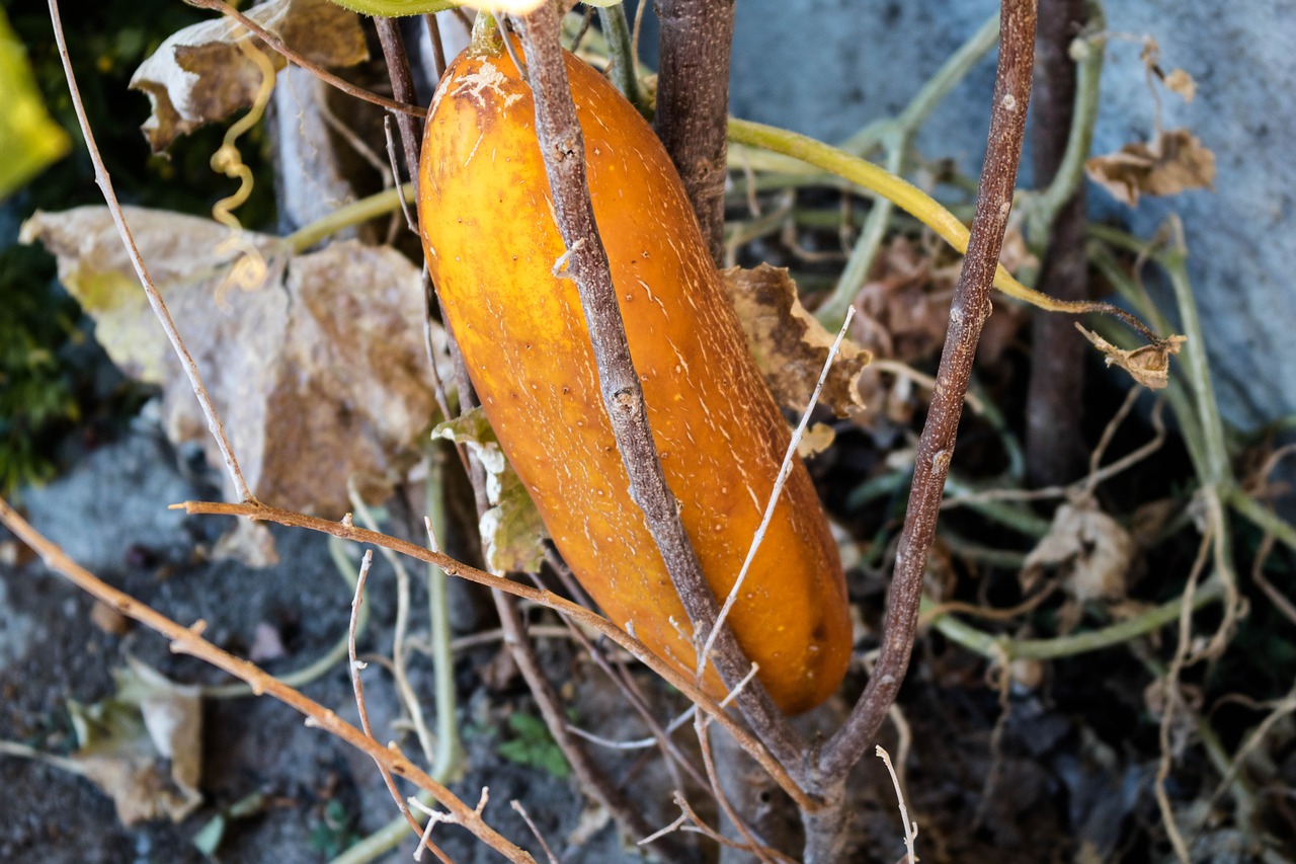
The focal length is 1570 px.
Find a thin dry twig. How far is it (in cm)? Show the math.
Position in the image: (525, 595)
Opposite edges: (172, 506), (815, 802)
Size in pixels = √((815 - 172)² + (802 - 506)²) = 708 px
True size ≈ 22.2 cm
Depth = focal length · true size / size in pixels = 1570 · 22.2 / 708 = 49.2 cm
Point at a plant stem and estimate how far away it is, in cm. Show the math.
Position in the image: (911, 207)
Opposite edges: (732, 116), (1152, 338)
Size in pixels = √((1152 - 732)² + (338 - 116)²) = 475 px
True size ≈ 16.4 cm
Depth = focal length · true size / size in pixels = 1570 · 16.4 / 475 = 54.2 cm
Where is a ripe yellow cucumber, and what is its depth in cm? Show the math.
Position in the image: (667, 356)
Opposite edges: (455, 65), (808, 708)
Size in pixels = √((808 - 455)² + (708 - 65)²) = 734 px
True size ≈ 22.9 cm
Depth = focal length · true size / size in pixels = 1570 · 22.9 / 734 = 49.0 cm
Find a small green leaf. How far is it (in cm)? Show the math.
Position in the image: (504, 497)
Opposite edges: (466, 411), (529, 571)
Size in pixels = √((529 - 466)² + (571 - 411)²) = 172 px
True size ≈ 6.2 cm
Depth = focal length · true size / size in pixels = 1570 · 6.2 / 172 = 56.6 cm
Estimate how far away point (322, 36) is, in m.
0.609
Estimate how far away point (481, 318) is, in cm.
48.1
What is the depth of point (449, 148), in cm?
46.8
